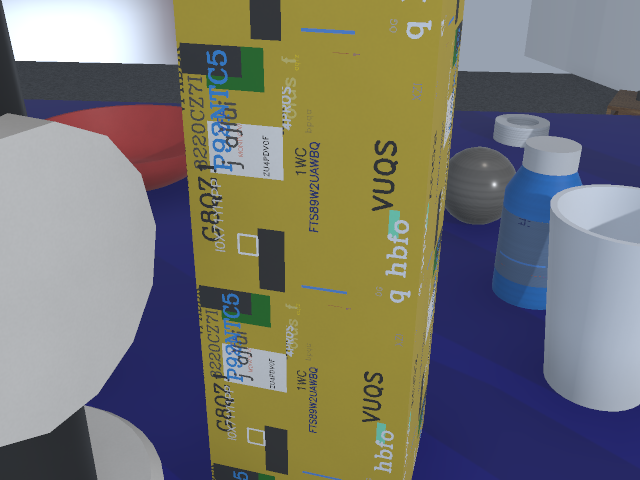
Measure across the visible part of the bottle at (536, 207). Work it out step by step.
True span ≈ 9.9 cm
Opposite edges: (509, 303), (557, 137)
Span in pixels = √((557 − 509)² + (303 − 137)²) = 173 px
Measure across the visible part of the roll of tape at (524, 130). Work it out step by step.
True span ≈ 5.2 cm
Opposite edges: (494, 127), (548, 133)
Span in pixels = √((548 − 494)² + (133 − 127)²) = 54 px
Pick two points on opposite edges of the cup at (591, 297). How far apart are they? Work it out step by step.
True span ≈ 10.6 cm
Opposite edges: (591, 185), (591, 408)
Span in pixels = 408 − 185 = 223 px
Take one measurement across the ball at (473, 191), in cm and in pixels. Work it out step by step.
True span ≈ 5.4 cm
Opposite edges: (463, 221), (488, 148)
Span in pixels = √((488 − 463)² + (221 − 148)²) = 77 px
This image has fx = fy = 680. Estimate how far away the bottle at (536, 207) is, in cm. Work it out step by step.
Distance from the camera = focal length × true span / span in pixels = 680 × 9.9 / 173 = 38.9 cm
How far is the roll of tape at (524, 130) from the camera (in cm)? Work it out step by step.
Distance from the camera = focal length × true span / span in pixels = 680 × 5.2 / 54 = 65.5 cm
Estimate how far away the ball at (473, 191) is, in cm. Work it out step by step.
Distance from the camera = focal length × true span / span in pixels = 680 × 5.4 / 77 = 47.7 cm
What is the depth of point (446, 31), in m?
0.183
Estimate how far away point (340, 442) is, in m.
0.234
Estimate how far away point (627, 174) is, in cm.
60.4
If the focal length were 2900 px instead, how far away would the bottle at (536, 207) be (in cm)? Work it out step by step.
Distance from the camera = focal length × true span / span in pixels = 2900 × 9.9 / 173 = 166.0 cm
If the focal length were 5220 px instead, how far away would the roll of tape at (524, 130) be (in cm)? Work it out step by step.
Distance from the camera = focal length × true span / span in pixels = 5220 × 5.2 / 54 = 502.7 cm
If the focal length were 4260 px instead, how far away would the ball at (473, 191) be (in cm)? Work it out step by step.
Distance from the camera = focal length × true span / span in pixels = 4260 × 5.4 / 77 = 298.8 cm
